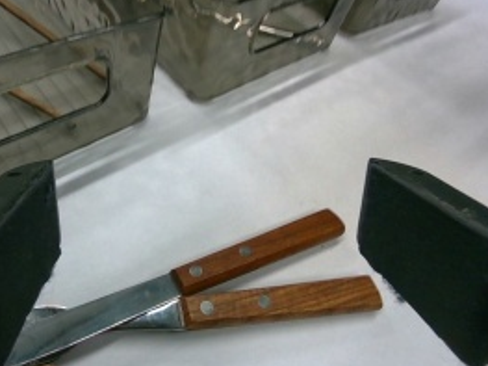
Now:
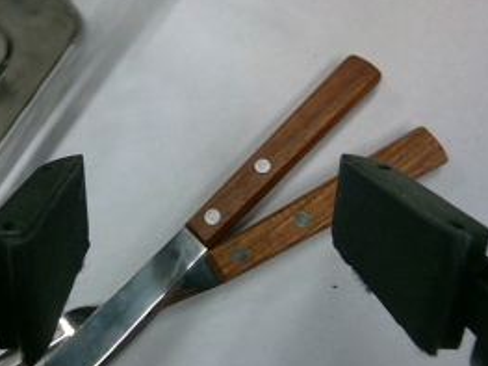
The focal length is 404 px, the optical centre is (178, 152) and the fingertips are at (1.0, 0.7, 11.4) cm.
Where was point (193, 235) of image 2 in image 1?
[174, 279]
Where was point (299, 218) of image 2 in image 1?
[262, 300]
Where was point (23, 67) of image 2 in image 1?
[91, 122]
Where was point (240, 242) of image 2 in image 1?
[210, 298]
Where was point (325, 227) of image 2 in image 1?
[280, 315]
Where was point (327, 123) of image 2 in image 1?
[300, 243]
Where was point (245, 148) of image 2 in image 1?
[233, 240]
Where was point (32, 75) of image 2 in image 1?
[95, 130]
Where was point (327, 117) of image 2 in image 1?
[301, 239]
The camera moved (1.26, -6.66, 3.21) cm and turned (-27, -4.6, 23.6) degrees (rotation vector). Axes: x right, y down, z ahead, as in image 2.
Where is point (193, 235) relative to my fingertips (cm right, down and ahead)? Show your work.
Match in image 1: (174, 279)
Lens distortion: small
With the camera's turn undone = (174, 279) rotated by (27, 4.6, -23.6) degrees = (217, 74)
Parallax in y = 74 - 235 = -161 px
Pixels from centre = 74 - 152 = -78 px
Depth = (focal length * move down - pixels from centre * move ahead) / parallax = (404 * (-6.66) - (-78) * 3.21) / (-161) = (-2690.64 - (-250.38)) / (-161) = -2440.26 / (-161) = 15.2 cm
Right of the camera = (x - centre x) * depth / focal length = (193 - 178) * 15.2 / 404 = 0.6 cm
Down from the camera = (y - centre y) * depth / focal length = (235 - 152) * 15.2 / 404 = 3.1 cm
From the fingertips = (right, down, depth) - fingertips = (0.6, 3.1, 15.2) - (1.0, 0.7, 11.4) = (-0.4, 2.4, 3.8) cm
Between the fingers? no
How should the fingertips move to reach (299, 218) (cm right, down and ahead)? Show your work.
Match in image 1: (262, 300)
Lens distortion: small
With the camera's turn undone = (262, 300) rotated by (27, 4.6, -23.6) degrees = (306, 58)
Parallax in y = 58 - 218 = -160 px
Pixels from centre = 58 - 152 = -94 px
Depth = (focal length * move down - pixels from centre * move ahead) / parallax = (404 * (-6.66) - (-94) * 3.21) / (-160) = (-2690.64 - (-301.74)) / (-160) = -2388.9 / (-160) = 14.9 cm
Right of the camera = (x - centre x) * depth / focal length = (299 - 178) * 14.9 / 404 = 4.5 cm
Down from the camera = (y - centre y) * depth / focal length = (218 - 152) * 14.9 / 404 = 2.4 cm
From the fingertips = (right, down, depth) - fingertips = (4.5, 2.4, 14.9) - (1.0, 0.7, 11.4) = (3.5, 1.7, 3.5) cm
Between the fingers? no
